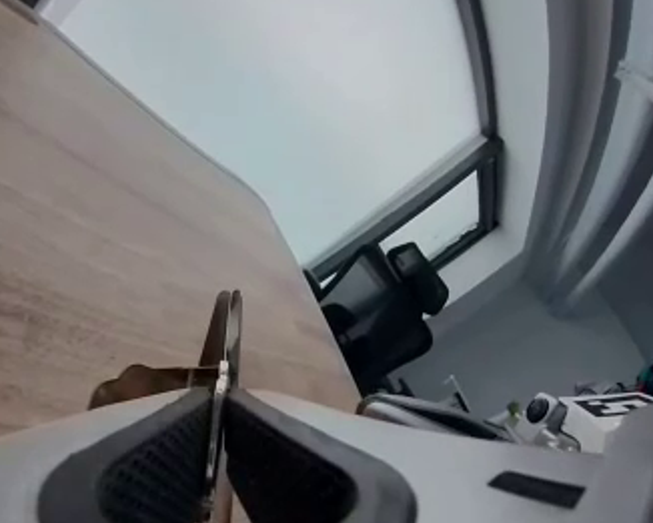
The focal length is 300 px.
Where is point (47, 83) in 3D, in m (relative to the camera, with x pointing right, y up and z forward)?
(-0.285, 0.200, 0.199)

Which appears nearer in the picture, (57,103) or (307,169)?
(57,103)

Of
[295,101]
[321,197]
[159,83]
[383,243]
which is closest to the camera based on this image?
[159,83]

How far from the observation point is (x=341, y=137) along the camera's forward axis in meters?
1.169

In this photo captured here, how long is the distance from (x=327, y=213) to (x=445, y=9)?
0.980 m

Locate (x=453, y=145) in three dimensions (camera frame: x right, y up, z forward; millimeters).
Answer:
(673, 570, 1543)

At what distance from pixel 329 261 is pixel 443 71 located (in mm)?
1053

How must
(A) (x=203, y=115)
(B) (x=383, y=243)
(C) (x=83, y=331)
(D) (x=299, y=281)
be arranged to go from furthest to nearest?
(B) (x=383, y=243) → (A) (x=203, y=115) → (D) (x=299, y=281) → (C) (x=83, y=331)

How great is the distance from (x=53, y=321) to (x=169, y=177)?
0.928 feet

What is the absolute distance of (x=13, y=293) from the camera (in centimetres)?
9.7

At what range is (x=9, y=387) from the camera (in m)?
0.077

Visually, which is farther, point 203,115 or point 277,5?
point 203,115

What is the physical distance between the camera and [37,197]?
5.35 inches

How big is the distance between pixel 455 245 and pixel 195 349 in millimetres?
2372

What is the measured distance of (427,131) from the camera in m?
1.372

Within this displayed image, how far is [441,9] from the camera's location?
0.935m

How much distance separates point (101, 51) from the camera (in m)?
0.532

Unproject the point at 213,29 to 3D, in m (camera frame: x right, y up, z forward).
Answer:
(-0.262, 0.642, 0.655)

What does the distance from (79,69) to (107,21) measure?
1.445ft

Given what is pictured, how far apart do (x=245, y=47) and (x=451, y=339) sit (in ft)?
9.546

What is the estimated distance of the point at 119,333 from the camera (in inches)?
6.05

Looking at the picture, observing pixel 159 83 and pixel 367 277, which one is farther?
pixel 367 277

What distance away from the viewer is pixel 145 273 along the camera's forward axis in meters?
0.207
